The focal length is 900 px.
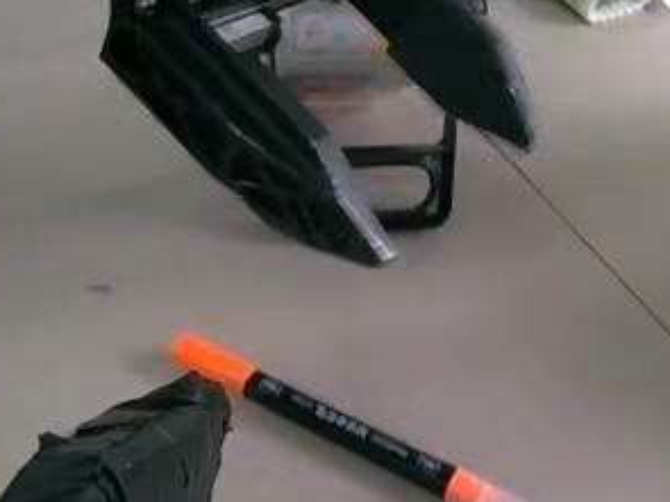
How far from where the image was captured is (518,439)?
315 millimetres

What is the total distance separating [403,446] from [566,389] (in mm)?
76

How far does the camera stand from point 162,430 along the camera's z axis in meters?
0.087

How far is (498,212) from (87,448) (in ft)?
1.139

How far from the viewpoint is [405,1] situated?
0.846ft

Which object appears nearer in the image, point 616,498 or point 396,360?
point 616,498

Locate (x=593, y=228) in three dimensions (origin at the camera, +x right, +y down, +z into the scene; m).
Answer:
(0.121, -0.011, 0.408)

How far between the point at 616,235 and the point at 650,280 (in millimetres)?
31

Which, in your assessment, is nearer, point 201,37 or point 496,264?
point 201,37

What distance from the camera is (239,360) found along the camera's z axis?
12.71 inches

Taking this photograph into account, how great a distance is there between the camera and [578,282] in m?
0.380

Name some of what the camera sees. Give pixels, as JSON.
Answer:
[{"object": "clear pen holder", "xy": [330, 46]}]

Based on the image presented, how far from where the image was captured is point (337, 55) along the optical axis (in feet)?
1.203

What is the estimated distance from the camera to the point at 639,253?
0.398 m

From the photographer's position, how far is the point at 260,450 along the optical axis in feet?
1.002

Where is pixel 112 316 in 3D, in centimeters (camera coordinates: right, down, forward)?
(-8.2, 2.5, 34.6)

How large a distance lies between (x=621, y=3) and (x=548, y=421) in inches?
13.39

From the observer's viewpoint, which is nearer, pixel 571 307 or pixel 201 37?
pixel 201 37
